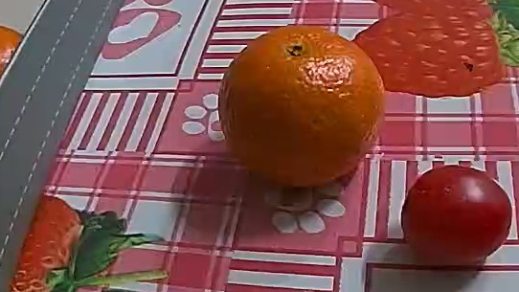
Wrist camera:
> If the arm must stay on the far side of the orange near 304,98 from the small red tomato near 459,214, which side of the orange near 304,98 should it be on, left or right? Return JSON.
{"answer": "left"}
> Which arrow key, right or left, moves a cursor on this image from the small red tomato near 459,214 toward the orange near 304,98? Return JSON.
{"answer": "left"}
